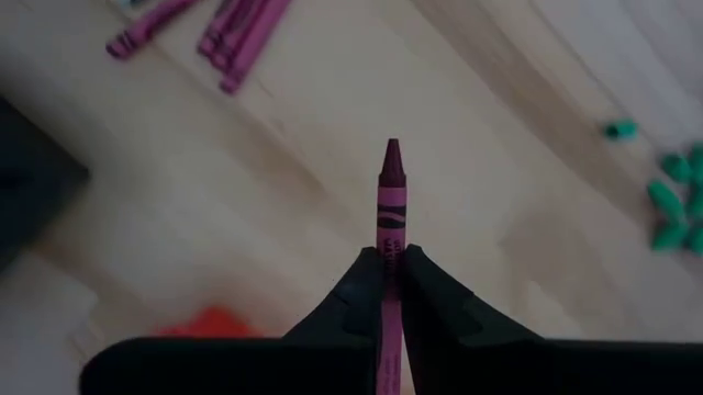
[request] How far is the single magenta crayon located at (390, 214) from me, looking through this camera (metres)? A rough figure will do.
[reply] 0.10 m
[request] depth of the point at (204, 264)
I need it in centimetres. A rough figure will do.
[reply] 21 cm
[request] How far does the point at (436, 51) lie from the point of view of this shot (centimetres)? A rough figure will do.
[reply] 20 cm
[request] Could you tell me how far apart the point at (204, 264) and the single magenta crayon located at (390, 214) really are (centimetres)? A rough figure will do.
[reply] 16 cm
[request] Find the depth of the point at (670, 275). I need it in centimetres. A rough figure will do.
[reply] 24 cm
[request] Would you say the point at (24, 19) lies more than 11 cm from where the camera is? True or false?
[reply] true
